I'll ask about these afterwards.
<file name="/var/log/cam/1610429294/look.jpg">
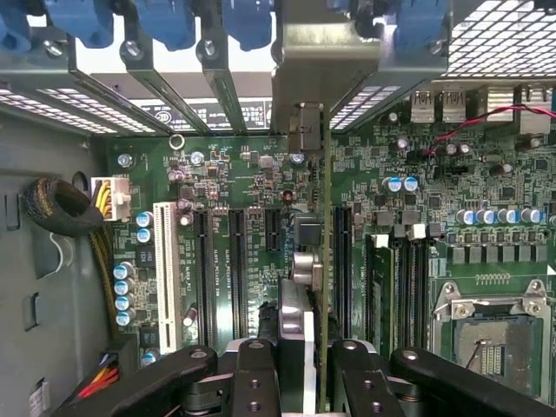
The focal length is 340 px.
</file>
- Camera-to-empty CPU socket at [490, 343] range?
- about 21.1 centimetres
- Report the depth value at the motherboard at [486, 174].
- about 20.6 centimetres
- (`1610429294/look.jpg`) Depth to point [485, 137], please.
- about 20.5 centimetres
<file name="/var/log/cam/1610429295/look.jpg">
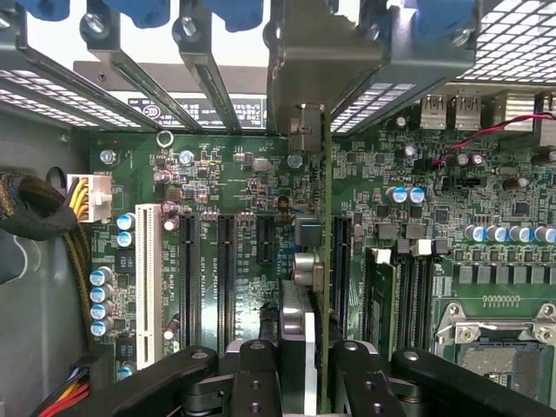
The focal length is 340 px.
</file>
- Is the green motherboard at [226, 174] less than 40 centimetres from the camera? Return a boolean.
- true
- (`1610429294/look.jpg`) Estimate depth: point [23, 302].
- about 13.8 centimetres
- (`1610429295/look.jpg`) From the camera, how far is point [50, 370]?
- about 16.3 centimetres
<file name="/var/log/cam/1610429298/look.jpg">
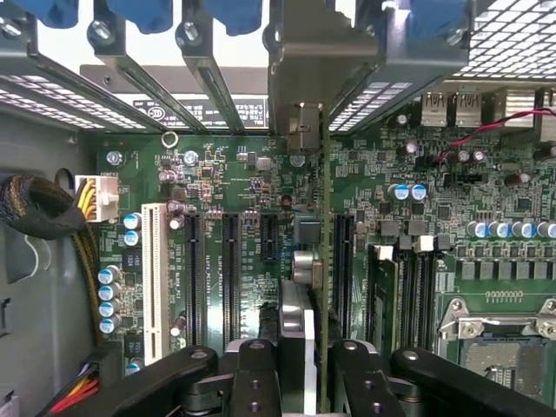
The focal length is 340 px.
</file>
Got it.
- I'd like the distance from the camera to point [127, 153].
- about 18.6 centimetres
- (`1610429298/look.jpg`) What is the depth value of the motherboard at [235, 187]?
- about 18.9 centimetres
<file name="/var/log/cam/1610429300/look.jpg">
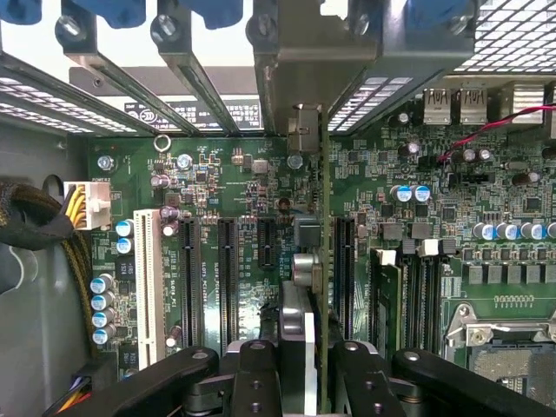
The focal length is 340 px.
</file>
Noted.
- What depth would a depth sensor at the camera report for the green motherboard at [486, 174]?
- about 17.7 centimetres
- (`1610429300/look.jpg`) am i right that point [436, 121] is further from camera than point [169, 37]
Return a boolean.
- true
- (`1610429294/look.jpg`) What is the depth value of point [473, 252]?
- about 20.1 centimetres
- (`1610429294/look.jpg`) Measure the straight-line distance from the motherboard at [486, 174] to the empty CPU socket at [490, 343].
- about 10.5 centimetres
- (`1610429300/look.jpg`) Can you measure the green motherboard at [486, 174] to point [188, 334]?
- about 18.0 centimetres
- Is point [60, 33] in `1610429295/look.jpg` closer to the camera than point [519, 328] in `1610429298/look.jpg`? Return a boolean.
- true
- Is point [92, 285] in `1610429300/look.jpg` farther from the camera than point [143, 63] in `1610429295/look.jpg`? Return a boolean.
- true
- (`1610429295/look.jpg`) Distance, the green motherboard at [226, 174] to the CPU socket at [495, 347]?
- about 18.2 centimetres
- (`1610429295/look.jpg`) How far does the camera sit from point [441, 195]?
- about 18.9 centimetres
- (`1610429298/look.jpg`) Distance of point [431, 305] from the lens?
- about 19.3 centimetres
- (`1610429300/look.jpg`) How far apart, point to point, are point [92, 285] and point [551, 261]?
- about 24.6 centimetres
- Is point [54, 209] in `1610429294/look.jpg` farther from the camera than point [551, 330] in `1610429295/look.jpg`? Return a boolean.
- false
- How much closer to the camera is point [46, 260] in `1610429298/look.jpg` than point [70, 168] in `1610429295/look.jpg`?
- 2.9 centimetres
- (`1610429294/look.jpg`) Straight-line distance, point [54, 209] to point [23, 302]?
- about 4.0 centimetres
